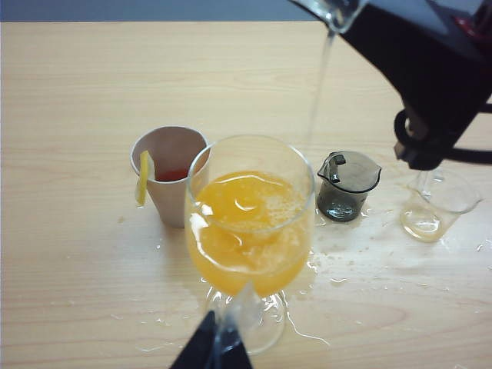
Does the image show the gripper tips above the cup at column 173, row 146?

no

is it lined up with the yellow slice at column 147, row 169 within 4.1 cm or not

no

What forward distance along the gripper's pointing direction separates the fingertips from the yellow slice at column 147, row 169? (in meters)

roughly 0.207 m

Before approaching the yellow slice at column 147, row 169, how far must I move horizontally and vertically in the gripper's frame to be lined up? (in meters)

left by 0.084 m; down by 0.056 m

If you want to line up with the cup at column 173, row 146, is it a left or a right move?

left

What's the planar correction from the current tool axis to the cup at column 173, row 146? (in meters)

left by 0.076 m; down by 0.062 m

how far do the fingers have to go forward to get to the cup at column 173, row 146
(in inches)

roughly 10.8 in

